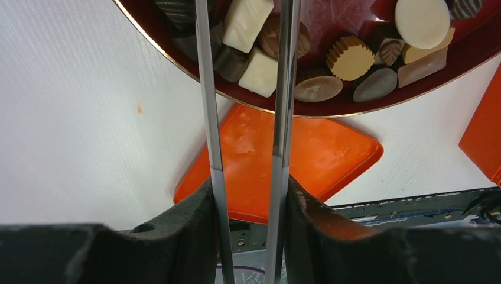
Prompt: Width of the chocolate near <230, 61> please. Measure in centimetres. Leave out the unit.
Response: 1.9

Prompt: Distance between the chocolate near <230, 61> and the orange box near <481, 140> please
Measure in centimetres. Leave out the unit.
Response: 29.2

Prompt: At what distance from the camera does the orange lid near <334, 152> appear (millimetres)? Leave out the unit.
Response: 279

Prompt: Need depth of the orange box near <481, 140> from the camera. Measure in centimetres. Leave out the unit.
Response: 27.7

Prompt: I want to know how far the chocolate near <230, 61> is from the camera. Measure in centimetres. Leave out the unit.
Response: 15.8

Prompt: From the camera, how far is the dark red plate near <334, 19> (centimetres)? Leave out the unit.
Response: 16.9

